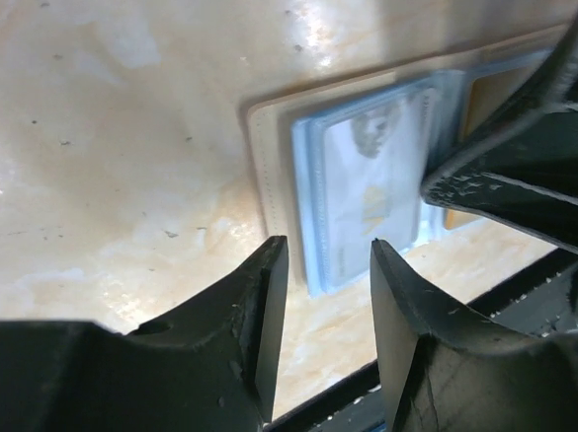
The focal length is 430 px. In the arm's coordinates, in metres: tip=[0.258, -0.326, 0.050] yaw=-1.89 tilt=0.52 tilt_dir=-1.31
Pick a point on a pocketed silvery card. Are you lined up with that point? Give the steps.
Pocketed silvery card: at (370, 180)
Where the gripper would land: (287, 196)
Error right in the picture ≈ 0.035 m
Error up in the picture ≈ 0.002 m
Picture right, in the arm's axes = (cos(yaw), sin(yaw)) = (cos(-1.89), sin(-1.89)) = (-0.314, -0.949)
Picture up, in the arm's axes = (-sin(yaw), cos(yaw)) = (0.949, -0.314)
Move = error right * picture right + error up * picture up = 0.035 * (-0.314, -0.949) + 0.002 * (0.949, -0.314) = (-0.009, -0.034) m
Target = tip + move = (0.258, -0.326) + (-0.009, -0.034) = (0.249, -0.360) m
Length of the move = sqrt((-0.009)^2 + (-0.034)^2) = 0.035 m
Lined up (within 0.02 m)? 0.035 >= 0.02, so no
